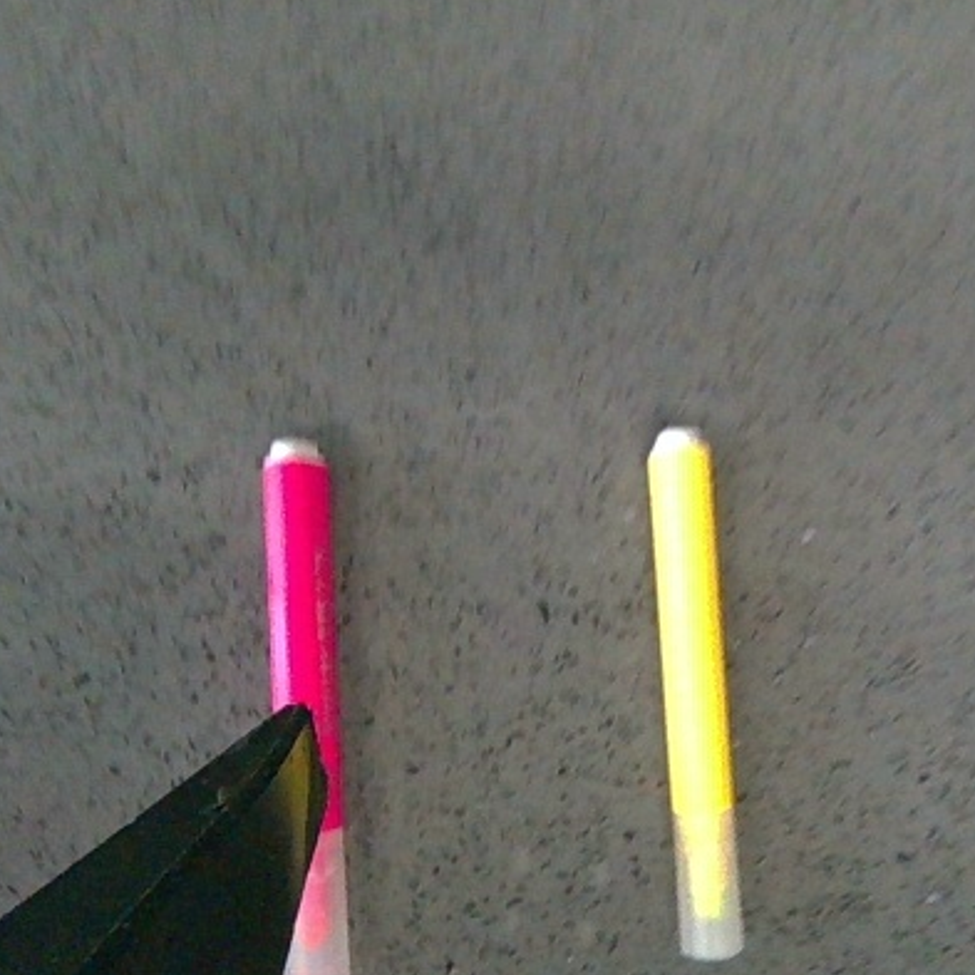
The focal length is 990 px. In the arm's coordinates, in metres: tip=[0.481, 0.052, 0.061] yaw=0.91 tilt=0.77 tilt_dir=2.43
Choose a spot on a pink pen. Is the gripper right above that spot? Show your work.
Pink pen: pixel (298, 554)
Spot straight below the gripper: (623, 751)
Offset right in the image: about -0.081 m
Offset up in the image: about 0.045 m
Image right, in the arm's axes = (cos(yaw), sin(yaw)) = (cos(0.91), sin(0.91)) = (0.614, 0.790)
Image up, in the arm's axes = (-sin(yaw), cos(yaw)) = (-0.790, 0.614)
Move = offset right * image right + offset up * image up = -0.081 * (0.614, 0.790) + 0.045 * (-0.790, 0.614) = (-0.085, -0.036) m
Goal = tip + move = (0.481, 0.052) + (-0.085, -0.036) = (0.396, 0.016) m
Length of the move = sqrt((-0.085)^2 + (-0.036)^2) = 0.092 m
Lined up (within 0.02 m)? 0.092 >= 0.02, so no
